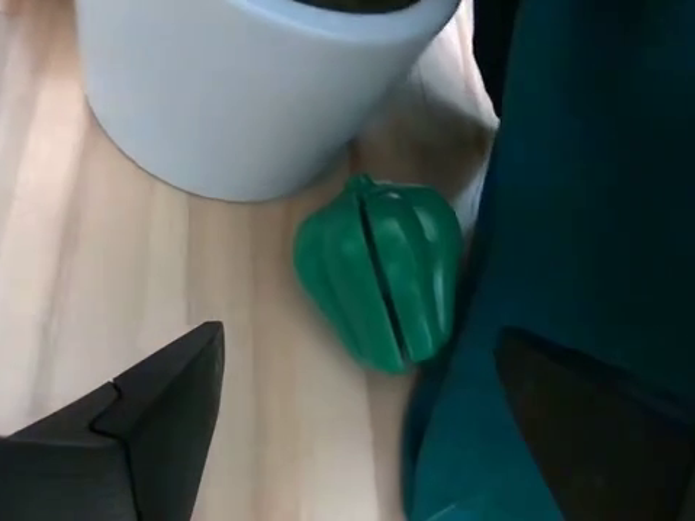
Prompt: The teal leaf located at x=621, y=190 is not as close as the dark green ribbed toy pepper located at x=377, y=272 to which side edge of the photo, left or right?
Response: left

Prompt: In which direction, leftward or rightward from the camera, would a sideways sweep of the teal leaf located at x=621, y=190 bring it into contact with the dark green ribbed toy pepper located at x=377, y=272?
Response: leftward

Prompt: If you index the photo as a matrix with rows counted from the top, does the teal leaf located at x=621, y=190 sit in an earlier row than the dark green ribbed toy pepper located at x=377, y=272?
Response: yes

